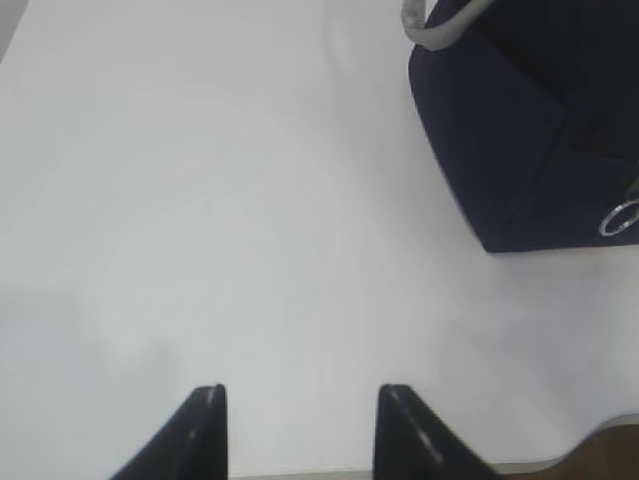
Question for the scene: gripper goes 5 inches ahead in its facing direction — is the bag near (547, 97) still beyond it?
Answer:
yes
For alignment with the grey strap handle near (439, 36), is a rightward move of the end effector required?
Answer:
yes
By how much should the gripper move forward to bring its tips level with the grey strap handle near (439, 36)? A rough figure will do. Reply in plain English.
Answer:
About 12 inches along the axis.
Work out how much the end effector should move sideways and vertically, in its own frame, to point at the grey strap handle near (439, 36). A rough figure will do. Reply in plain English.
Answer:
Shift 4 inches to the right and 3 inches up.
